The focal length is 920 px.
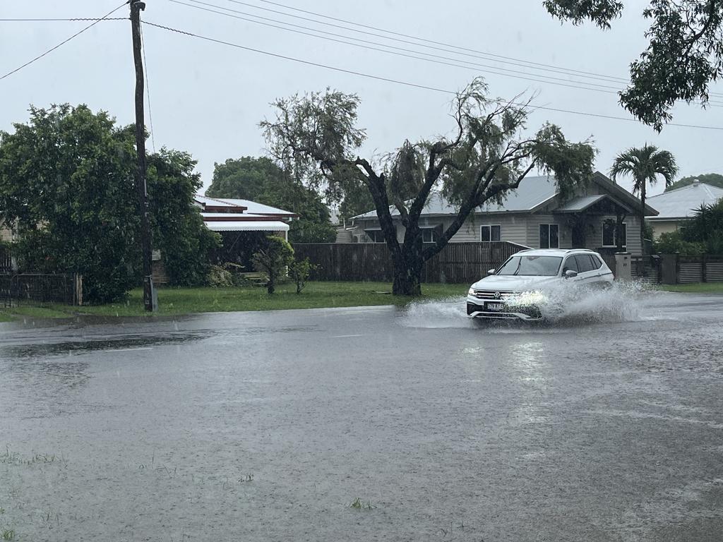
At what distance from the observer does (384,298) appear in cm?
2872

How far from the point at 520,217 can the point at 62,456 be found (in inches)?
1476

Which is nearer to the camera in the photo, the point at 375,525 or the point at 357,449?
the point at 375,525

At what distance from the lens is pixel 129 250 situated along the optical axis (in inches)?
1051

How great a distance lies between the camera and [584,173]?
29.6 meters

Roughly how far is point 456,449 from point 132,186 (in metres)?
20.8

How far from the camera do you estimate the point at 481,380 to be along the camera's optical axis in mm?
11508

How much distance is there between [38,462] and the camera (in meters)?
7.32

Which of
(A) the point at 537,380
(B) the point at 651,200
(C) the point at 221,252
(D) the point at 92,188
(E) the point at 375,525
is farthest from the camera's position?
(B) the point at 651,200

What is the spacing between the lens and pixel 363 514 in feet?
19.7

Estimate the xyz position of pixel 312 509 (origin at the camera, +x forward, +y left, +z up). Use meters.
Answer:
(6.08, 0.32, -1.58)

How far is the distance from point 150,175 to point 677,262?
78.2 feet

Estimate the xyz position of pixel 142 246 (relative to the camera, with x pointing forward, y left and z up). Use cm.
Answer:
(2552, 607, 67)

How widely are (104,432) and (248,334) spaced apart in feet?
29.8

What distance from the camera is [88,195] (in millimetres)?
26125

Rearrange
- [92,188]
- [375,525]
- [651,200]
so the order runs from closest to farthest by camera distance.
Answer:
1. [375,525]
2. [92,188]
3. [651,200]

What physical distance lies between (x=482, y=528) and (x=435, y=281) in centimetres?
3468

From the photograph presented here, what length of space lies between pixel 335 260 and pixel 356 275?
1635 millimetres

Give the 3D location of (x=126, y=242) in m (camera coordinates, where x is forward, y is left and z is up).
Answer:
(26.70, 6.80, 0.83)

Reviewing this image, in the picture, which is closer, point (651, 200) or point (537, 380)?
point (537, 380)

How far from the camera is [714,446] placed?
799 centimetres

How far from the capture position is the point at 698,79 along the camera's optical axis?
15602 mm

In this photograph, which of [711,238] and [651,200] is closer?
[711,238]
